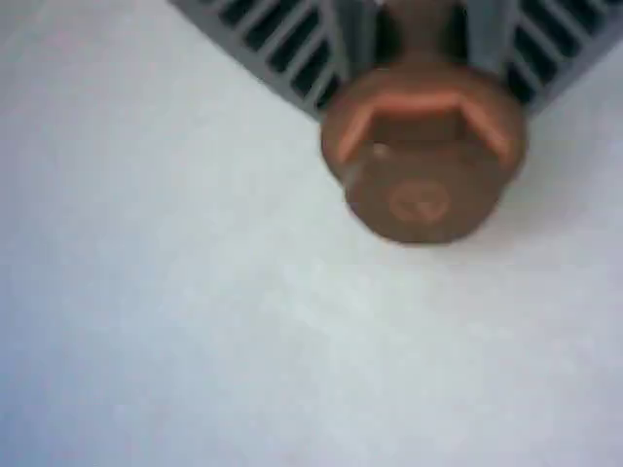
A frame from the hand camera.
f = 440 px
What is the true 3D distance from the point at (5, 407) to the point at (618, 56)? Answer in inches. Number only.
7.9
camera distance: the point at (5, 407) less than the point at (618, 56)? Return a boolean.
True
